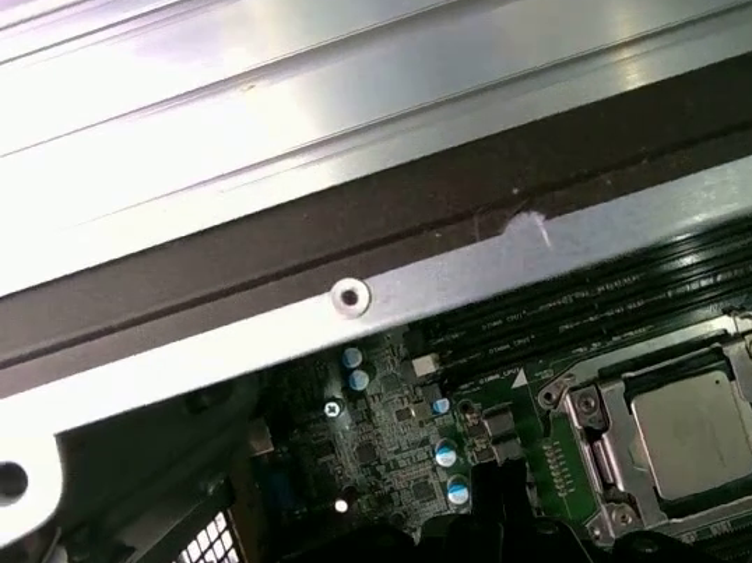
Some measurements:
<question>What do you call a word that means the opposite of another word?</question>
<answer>An antonym</answer>
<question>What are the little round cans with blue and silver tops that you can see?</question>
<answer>Capacitors</answer>
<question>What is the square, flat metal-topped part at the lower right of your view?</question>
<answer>A CPU in its socket</answer>
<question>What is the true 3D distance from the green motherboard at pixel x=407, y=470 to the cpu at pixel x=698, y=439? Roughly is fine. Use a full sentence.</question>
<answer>The real-world distance between the green motherboard at pixel x=407, y=470 and the cpu at pixel x=698, y=439 is approximately 4 inches.</answer>
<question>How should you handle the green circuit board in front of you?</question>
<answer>Hold it by its edges and avoid static discharge.</answer>
